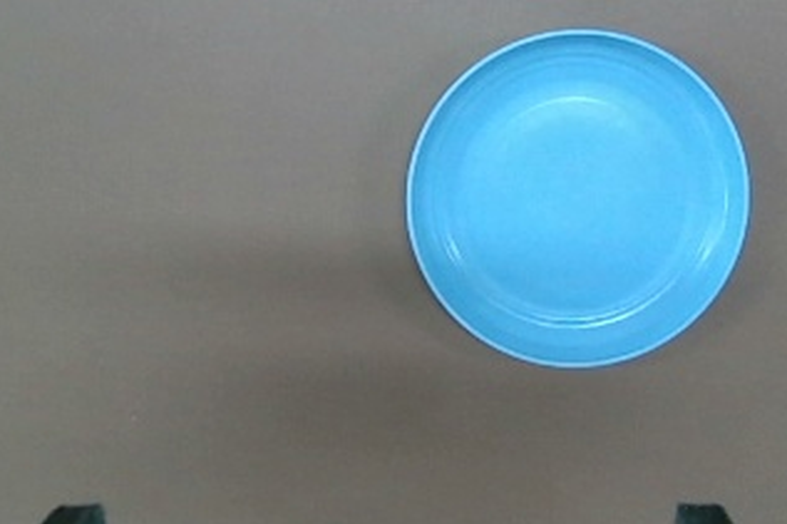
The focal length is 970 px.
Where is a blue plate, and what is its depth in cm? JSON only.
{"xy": [577, 175], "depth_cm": 57.1}
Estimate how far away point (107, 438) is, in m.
0.595
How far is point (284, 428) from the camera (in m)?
0.595
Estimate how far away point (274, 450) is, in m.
0.597
